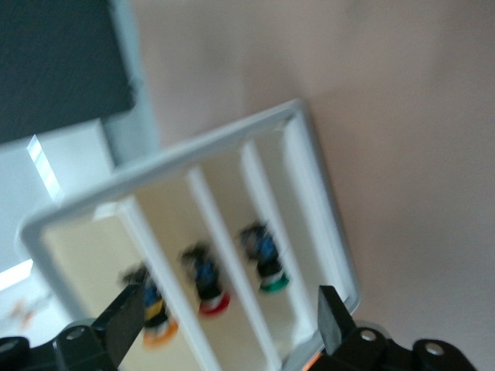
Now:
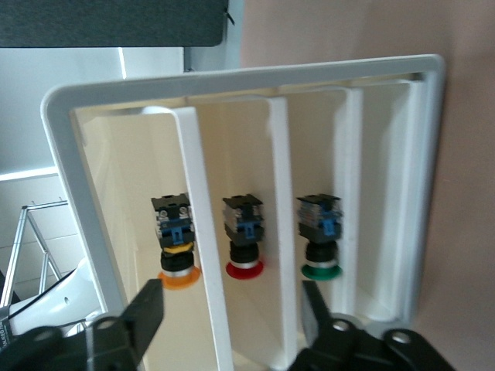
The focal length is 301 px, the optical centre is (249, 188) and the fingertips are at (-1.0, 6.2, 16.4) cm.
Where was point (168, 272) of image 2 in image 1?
[150, 332]
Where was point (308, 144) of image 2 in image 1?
[230, 189]
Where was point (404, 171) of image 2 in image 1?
[307, 184]
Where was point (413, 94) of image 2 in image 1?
[290, 133]
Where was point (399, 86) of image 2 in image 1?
[276, 132]
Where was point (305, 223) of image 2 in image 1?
[250, 250]
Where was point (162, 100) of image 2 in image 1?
[106, 198]
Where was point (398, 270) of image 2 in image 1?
[332, 257]
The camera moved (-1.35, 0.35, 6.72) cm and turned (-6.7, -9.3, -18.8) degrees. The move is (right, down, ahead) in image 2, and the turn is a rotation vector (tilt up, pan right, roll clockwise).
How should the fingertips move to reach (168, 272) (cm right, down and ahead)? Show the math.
Match in image 1: (150, 332)
Lens distortion: small, but there's too little parallax to triangulate reliably
Depth by eye: about 24.1 cm
Right of the camera = (x - centre x) * depth / focal length = (168 - 249) * 24.1 / 301 = -6.5 cm
Down from the camera = (y - centre y) * depth / focal length = (272 - 188) * 24.1 / 301 = 6.7 cm
From the fingertips = (right, down, depth) - fingertips = (-6.5, 6.7, 24.1) - (-1.0, 6.2, 16.4) = (-5.5, 0.5, 7.7) cm
Would closing now pinch that exact spot? no
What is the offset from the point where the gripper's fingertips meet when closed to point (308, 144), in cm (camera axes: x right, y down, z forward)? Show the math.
Match in image 1: (230, 189)
Lens distortion: small
With the camera's turn undone = (230, 189) rotated by (6.7, 9.3, 18.8) degrees = (285, 156)
Shift in x = 285 - 308 = -23 px
Pixels from centre = 285 - 249 = 36 px
Depth = (focal length * move right - pixels from centre * move ahead) / shift = (301 * (-1.35) - 36 * 6.72) / (-23) = (-406.35 - 241.92) / (-23) = -648.27 / (-23) = 28.2 cm
Right of the camera = (x - centre x) * depth / focal length = (308 - 249) * 28.2 / 301 = 5.5 cm
Down from the camera = (y - centre y) * depth / focal length = (144 - 188) * 28.2 / 301 = -4.1 cm
From the fingertips = (right, down, depth) - fingertips = (5.5, -4.1, 28.2) - (-1.0, 6.2, 16.4) = (6.5, -10.3, 11.8) cm
Would closing now pinch that exact spot? no
